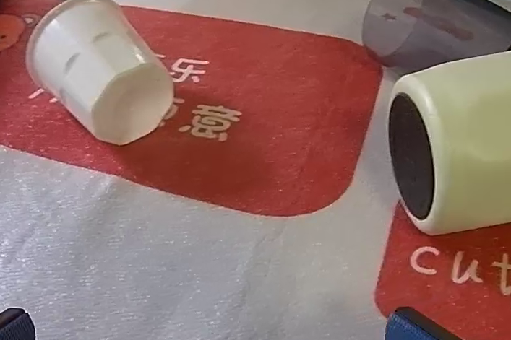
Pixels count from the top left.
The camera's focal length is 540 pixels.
Q: In terms of width, is the white paper cup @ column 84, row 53 smaller than 8 centimetres?
A) No
B) Yes
A: B
Q: Which side of the image should the white paper cup move toward to become horizontally centred?
A) right
B) left
A: A
